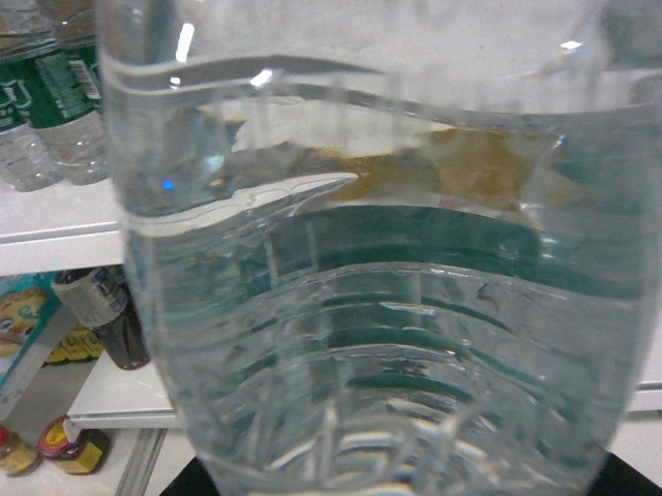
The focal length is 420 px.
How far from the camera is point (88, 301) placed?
1.701ft

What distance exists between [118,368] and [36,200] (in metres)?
0.310

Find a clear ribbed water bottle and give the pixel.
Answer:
(383, 311)

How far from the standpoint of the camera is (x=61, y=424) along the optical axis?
0.720m

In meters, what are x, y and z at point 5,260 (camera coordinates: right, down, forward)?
(-0.290, 0.001, 0.358)

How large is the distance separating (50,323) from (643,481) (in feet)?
2.441

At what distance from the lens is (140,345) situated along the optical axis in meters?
0.593

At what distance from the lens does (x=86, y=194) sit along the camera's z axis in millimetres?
392

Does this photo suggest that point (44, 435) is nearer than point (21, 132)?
No

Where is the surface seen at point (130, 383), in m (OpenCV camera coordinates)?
(-0.299, 0.179, 0.591)

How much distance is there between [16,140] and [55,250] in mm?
133

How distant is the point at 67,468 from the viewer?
726 millimetres

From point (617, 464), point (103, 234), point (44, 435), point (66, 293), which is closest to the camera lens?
point (617, 464)

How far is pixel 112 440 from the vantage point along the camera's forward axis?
31.50 inches

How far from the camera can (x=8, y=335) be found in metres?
0.575

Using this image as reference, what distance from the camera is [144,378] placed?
1.946ft

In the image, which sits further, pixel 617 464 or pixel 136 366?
pixel 136 366

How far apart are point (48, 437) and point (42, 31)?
0.675 meters
